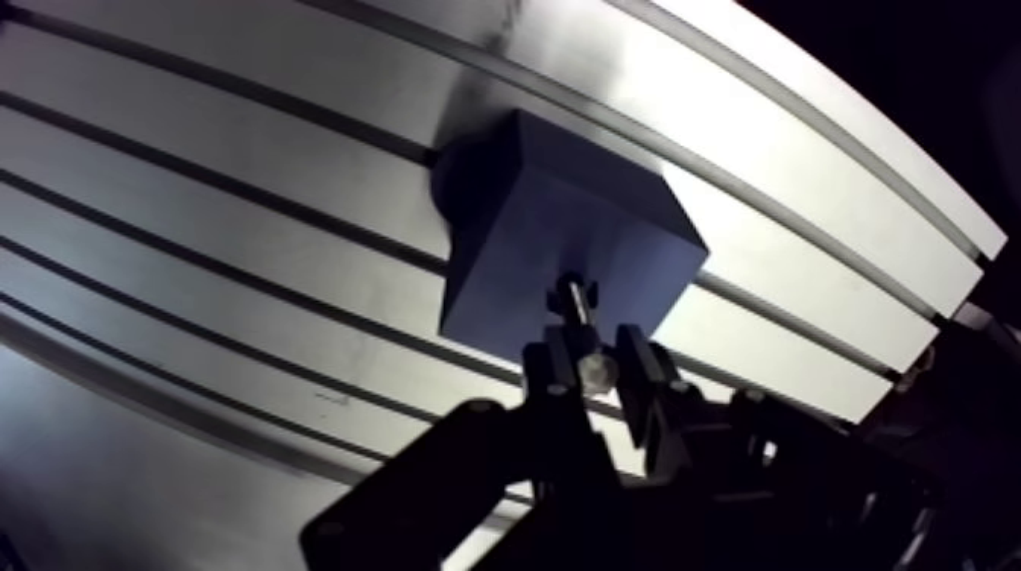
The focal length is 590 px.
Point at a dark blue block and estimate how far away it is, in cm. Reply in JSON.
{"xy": [555, 208], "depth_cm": 18.7}
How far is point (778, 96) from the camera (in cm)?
23.5
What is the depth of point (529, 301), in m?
0.207
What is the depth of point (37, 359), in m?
0.314
